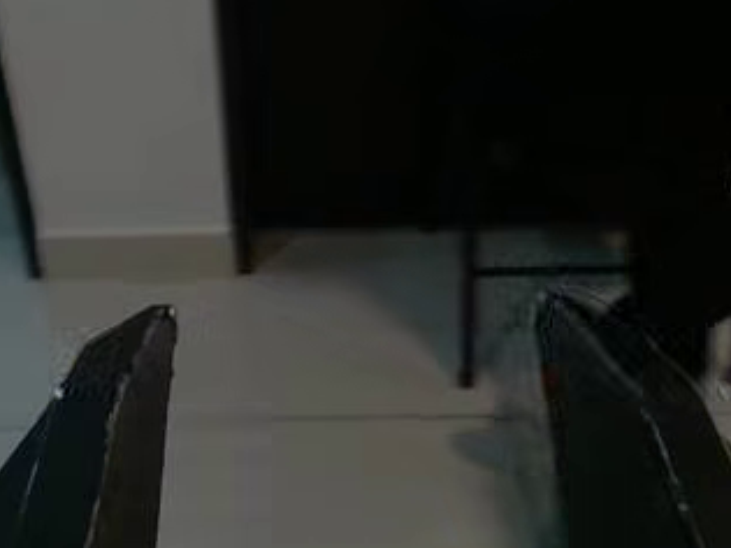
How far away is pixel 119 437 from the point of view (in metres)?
0.08

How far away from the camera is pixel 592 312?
0.11m

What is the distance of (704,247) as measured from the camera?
39.62 inches

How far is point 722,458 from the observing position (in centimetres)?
8.3

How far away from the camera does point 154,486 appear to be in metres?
0.09

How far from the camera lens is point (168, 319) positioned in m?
0.12

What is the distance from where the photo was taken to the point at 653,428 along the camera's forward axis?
0.275ft

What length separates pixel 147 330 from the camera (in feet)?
0.36

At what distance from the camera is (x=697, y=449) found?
8.3 centimetres
